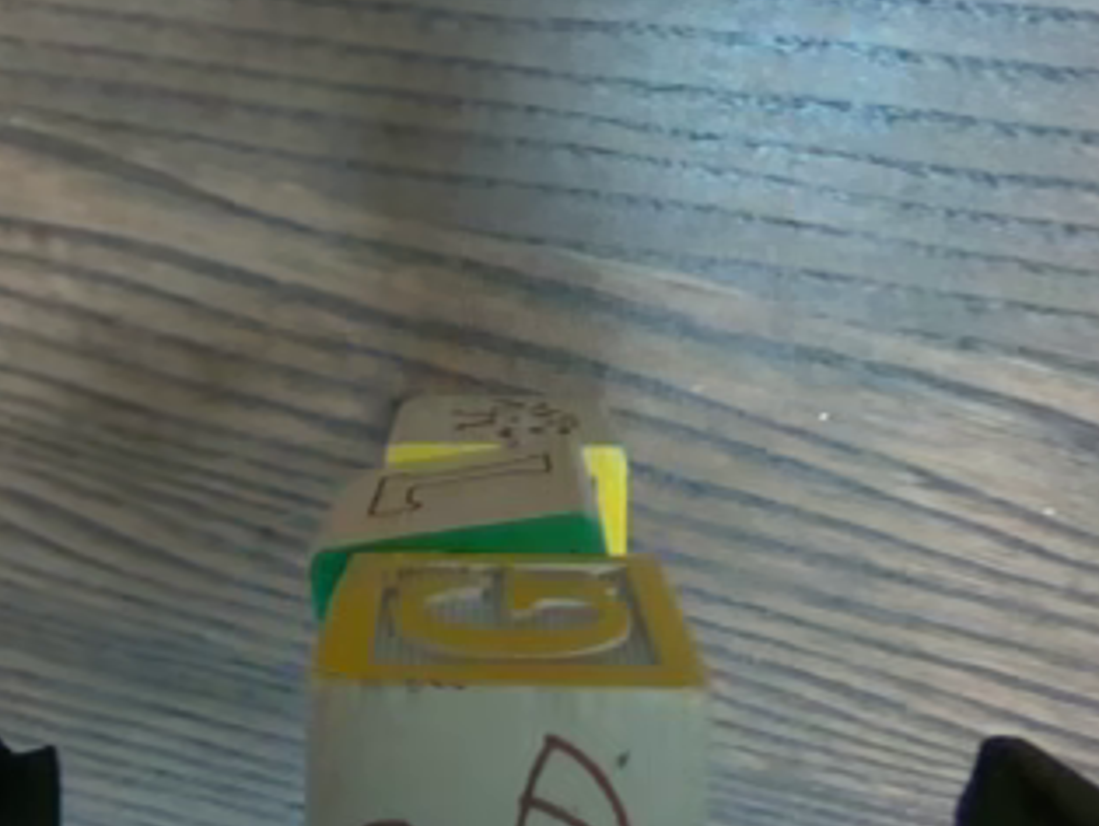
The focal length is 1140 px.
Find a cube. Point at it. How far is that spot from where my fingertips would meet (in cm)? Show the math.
Where the fingertips would meet: at (452, 804), depth ≈ 9.5 cm
Cube: at (509, 677), depth ≈ 8.4 cm
Forward = object depth − fingertip depth = 8.4 − 9.5 = -1.1 cm
Right of the fingertips ≈ 0.4 cm
Down from the fingertips ≈ -1.3 cm
Straight-line distance = √(forward² + right² + down²) = √((-1.1)² + 0.4² + (-1.3)²) = 1.7 cm
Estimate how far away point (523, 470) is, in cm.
12.9
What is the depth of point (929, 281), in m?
0.163
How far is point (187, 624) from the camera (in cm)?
17.7
